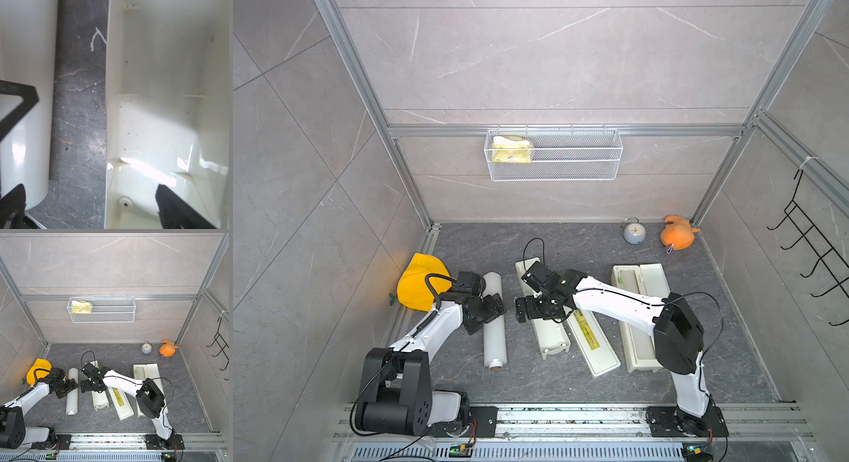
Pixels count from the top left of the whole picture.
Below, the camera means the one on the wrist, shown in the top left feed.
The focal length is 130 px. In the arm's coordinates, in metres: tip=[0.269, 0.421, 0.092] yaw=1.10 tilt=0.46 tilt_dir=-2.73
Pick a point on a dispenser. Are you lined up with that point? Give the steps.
Dispenser: at (167, 119)
Where the gripper would land: (119, 144)
Error right in the image ≈ 0.053 m
Error up in the image ≈ 0.036 m
Image right, in the arm's axes = (cos(yaw), sin(yaw)) = (cos(1.10), sin(1.10)) = (0.454, 0.891)
Image up, in the arm's axes = (-sin(yaw), cos(yaw)) = (-0.891, 0.454)
Move = error right × image right + error up × image up = 0.053 × (0.454, 0.891) + 0.036 × (-0.891, 0.454) = (-0.008, 0.064) m
Target = tip + move = (0.269, 0.421) + (-0.008, 0.064) = (0.261, 0.485) m
Length of the move = √((-0.008)² + 0.064²) = 0.064 m
Lined up (within 0.02 m)? 0.064 ≥ 0.02, so no
